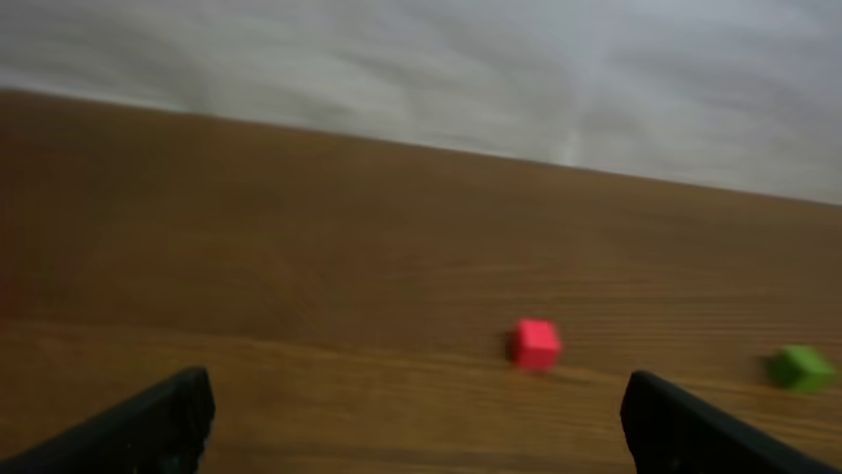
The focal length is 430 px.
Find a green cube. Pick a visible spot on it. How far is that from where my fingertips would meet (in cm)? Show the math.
Where the fingertips would meet: pixel (412, 396), depth ≈ 9.6 cm
Green cube: pixel (801, 366), depth ≈ 34.0 cm
Forward = object depth − fingertip depth = 34.0 − 9.6 = 24.4 cm
Right of the fingertips ≈ 31.4 cm
Down from the fingertips ≈ 6.8 cm
Straight-line distance = √(forward² + right² + down²) = √(24.4² + 31.4² + 6.8²) = 40.3 cm
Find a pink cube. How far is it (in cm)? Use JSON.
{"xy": [536, 344], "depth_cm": 31.3}
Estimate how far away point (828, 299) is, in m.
0.469
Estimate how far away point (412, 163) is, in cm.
58.3
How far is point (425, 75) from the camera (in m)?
0.582
